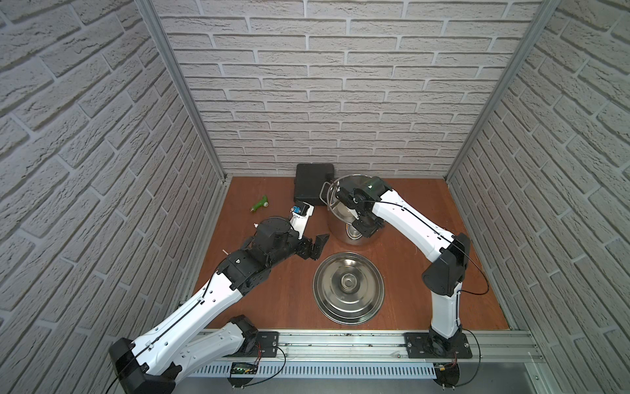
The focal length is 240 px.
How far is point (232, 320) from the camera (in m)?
0.659
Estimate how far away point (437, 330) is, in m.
0.649
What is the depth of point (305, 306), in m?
0.833
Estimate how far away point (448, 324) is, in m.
0.613
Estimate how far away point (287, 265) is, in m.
0.928
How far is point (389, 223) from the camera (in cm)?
57.6
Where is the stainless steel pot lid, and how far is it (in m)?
(349, 287), 0.858 m
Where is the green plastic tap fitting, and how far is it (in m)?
(263, 202), 1.093 m
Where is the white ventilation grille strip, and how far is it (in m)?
(210, 370), 0.716 m
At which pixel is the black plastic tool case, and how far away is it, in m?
(309, 178), 1.160 m
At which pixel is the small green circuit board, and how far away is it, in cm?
(235, 367), 73.7 cm
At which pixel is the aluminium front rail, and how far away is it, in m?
(309, 346), 0.766 m
